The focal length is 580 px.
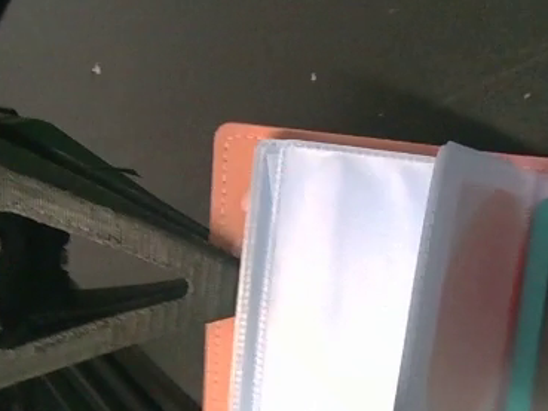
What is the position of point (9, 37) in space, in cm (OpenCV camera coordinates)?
(-16.8, -10.7, 40.7)

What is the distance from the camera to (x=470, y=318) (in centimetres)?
11.5

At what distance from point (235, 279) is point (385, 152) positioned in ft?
0.17

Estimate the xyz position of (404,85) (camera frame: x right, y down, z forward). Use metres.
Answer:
(0.039, -0.036, 0.172)

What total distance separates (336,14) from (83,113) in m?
0.18

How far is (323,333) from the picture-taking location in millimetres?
150

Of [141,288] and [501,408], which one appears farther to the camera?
[141,288]

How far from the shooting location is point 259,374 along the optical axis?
157 mm

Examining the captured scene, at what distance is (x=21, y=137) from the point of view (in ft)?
0.55

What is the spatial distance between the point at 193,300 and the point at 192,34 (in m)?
0.14

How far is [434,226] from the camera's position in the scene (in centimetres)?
9.6

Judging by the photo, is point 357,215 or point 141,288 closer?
point 357,215

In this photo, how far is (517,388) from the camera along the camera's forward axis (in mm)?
129

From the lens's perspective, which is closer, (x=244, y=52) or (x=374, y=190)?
(x=374, y=190)

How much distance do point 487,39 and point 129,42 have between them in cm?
18.9

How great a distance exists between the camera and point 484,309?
12.0 centimetres

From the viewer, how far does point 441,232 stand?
0.323 feet

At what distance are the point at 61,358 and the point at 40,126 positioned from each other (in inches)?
2.58

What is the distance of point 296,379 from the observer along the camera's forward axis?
153 millimetres

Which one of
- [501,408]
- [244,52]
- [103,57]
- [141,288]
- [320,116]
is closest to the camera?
[501,408]

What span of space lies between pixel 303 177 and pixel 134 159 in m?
0.15

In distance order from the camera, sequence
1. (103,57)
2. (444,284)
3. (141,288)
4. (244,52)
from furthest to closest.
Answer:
(103,57) → (244,52) → (141,288) → (444,284)

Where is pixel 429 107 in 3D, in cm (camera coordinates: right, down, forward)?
(4.5, -2.8, 16.5)
